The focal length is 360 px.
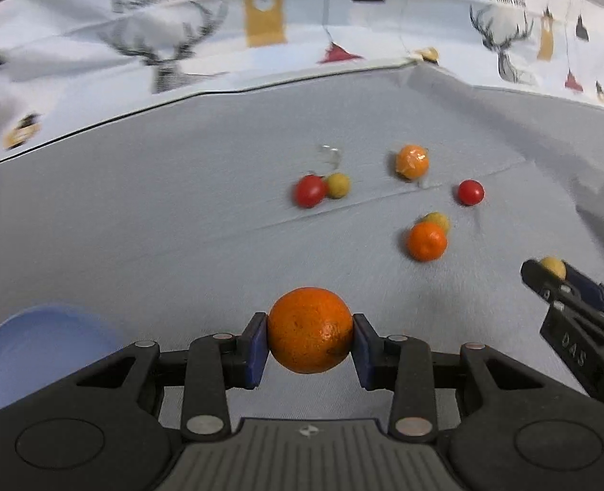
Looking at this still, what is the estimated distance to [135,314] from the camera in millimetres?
278

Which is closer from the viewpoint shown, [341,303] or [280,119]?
[341,303]

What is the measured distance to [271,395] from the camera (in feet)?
0.844

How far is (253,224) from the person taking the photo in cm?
33.5

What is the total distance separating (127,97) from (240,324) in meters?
0.352

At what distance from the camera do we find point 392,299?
0.309m

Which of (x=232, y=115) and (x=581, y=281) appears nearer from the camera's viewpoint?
(x=581, y=281)

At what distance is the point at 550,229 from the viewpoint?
36.9 cm

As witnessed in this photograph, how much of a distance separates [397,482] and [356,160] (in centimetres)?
37.1

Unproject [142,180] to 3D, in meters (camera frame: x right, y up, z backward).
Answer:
(-0.171, 0.068, -0.348)

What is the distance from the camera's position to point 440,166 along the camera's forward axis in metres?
0.399

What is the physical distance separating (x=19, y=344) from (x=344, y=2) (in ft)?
1.990

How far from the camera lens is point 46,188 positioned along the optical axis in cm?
33.0

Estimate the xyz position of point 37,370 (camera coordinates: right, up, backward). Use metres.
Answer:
(-0.225, -0.108, -0.226)

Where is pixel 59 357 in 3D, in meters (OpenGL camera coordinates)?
(-0.202, -0.095, -0.235)

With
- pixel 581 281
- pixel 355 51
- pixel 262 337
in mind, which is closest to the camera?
pixel 262 337

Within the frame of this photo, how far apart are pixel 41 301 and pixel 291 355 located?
10.98 inches

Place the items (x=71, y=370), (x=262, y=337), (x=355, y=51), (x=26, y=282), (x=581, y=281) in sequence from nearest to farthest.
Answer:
1. (x=262, y=337)
2. (x=581, y=281)
3. (x=71, y=370)
4. (x=26, y=282)
5. (x=355, y=51)

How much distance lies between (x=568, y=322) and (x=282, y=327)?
0.138m

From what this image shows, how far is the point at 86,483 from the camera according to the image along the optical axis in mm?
40

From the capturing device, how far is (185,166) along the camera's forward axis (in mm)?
362

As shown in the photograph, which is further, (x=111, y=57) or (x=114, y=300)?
(x=111, y=57)

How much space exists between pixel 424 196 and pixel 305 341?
29.5 cm
